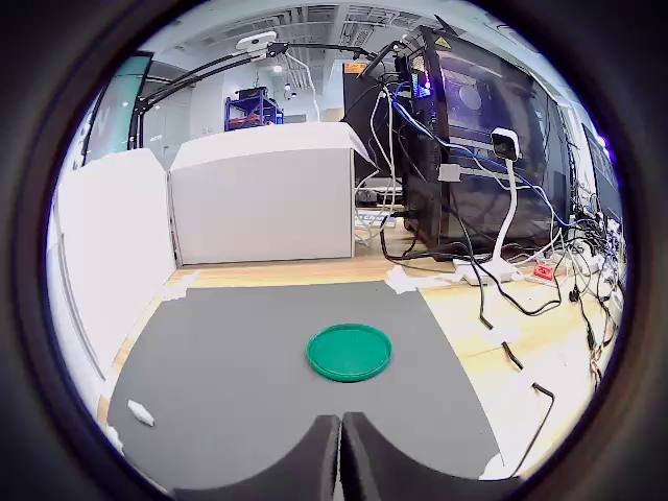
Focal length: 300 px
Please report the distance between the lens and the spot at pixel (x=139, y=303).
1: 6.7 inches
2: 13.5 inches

2

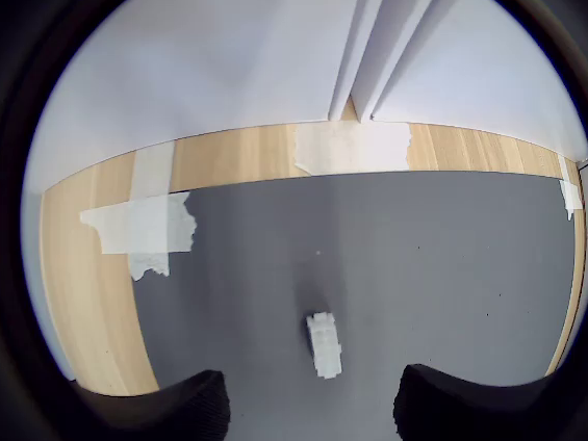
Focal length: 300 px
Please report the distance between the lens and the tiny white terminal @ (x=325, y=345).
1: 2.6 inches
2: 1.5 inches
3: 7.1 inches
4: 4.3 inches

4

